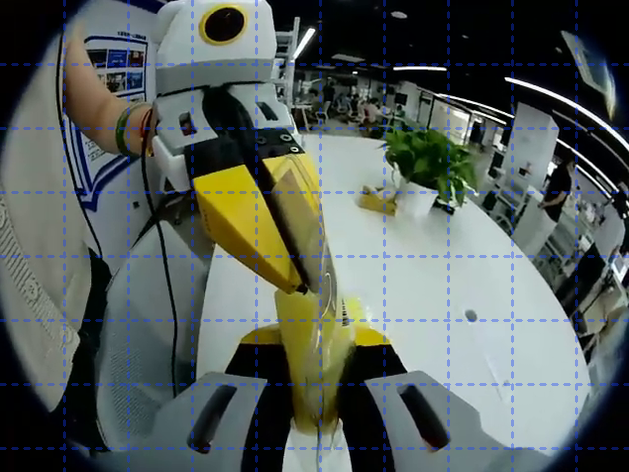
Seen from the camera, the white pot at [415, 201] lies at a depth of 661 millimetres.
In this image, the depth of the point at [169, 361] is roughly 263 millimetres.
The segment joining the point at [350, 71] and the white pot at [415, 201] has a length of 6247 millimetres.
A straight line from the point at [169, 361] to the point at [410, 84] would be 6891 millimetres long.
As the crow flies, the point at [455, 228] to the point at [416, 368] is 584 millimetres.
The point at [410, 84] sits 4404 millimetres from the camera.
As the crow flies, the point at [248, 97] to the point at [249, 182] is 72 millimetres.
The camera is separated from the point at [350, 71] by 4706 millimetres.
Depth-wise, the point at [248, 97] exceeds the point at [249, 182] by 31 millimetres.
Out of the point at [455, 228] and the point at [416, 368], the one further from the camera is the point at [455, 228].
